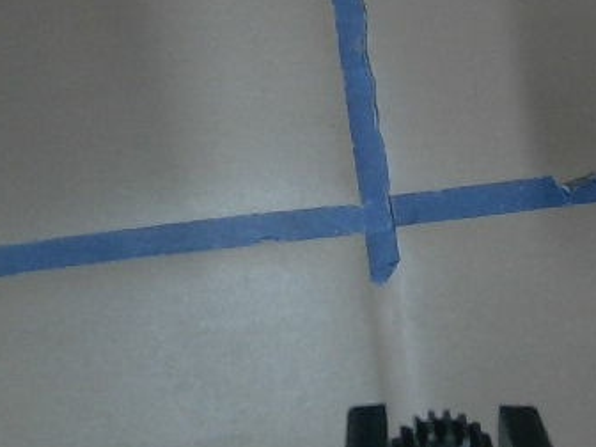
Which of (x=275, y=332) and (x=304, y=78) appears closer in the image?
(x=304, y=78)

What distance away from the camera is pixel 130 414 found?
0.938 feet

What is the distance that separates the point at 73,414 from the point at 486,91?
174 millimetres

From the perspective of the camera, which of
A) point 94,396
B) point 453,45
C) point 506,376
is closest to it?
point 453,45

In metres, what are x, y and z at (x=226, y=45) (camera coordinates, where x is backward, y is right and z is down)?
(-0.250, -0.022, -0.054)

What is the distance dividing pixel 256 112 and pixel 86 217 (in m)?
0.066

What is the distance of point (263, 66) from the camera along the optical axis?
0.250 m

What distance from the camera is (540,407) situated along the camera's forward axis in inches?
10.19

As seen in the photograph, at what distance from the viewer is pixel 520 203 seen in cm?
24.4

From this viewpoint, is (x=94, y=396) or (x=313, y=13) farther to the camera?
(x=94, y=396)

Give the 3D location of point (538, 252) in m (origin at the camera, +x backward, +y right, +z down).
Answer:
(-0.247, 0.074, 0.009)

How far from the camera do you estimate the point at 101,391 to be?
0.286 meters

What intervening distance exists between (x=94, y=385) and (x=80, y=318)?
24 mm

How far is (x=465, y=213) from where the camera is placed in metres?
0.248

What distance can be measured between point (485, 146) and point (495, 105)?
1.3 cm

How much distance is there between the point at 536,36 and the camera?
232 mm

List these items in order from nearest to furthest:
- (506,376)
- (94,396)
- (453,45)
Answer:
(453,45)
(506,376)
(94,396)

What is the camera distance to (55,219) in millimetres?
275

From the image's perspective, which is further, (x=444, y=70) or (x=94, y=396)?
(x=94, y=396)

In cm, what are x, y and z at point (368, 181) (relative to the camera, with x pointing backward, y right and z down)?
(-25.2, 2.2, -1.3)

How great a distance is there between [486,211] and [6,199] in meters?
0.154

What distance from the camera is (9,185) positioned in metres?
0.275

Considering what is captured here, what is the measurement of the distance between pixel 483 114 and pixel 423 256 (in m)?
0.048
